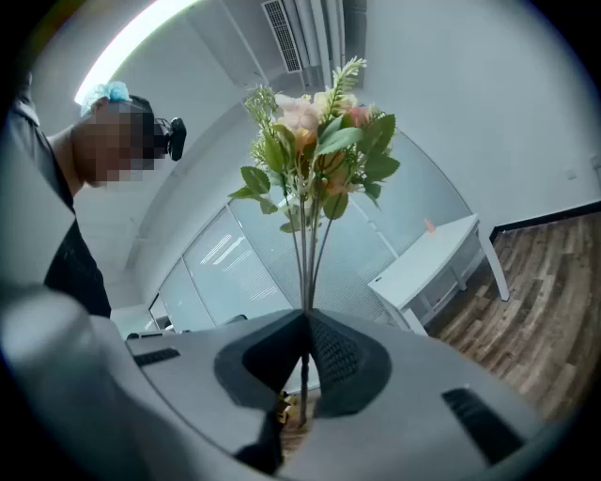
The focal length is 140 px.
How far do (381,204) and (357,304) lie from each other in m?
0.975

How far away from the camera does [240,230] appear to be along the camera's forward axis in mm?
1500

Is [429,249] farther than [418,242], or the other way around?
[418,242]

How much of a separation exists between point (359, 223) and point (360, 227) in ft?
0.149

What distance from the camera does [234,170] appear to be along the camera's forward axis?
1590 mm

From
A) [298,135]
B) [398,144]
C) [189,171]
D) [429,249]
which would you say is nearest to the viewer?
[298,135]

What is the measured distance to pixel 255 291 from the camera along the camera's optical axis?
1396mm

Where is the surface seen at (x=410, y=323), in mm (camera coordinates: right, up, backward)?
(484, -379, -490)

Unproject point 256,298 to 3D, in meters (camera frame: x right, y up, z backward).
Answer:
(-0.480, -0.621, -1.387)

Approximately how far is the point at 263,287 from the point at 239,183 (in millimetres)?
1215

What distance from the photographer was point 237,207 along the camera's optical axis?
1.545 m

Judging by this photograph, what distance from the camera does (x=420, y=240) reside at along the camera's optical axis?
41.68 inches

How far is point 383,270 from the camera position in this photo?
46.79 inches

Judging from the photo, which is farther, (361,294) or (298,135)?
(361,294)

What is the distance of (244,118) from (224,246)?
187.0 cm

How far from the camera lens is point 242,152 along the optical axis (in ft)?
5.220

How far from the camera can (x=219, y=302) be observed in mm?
1479
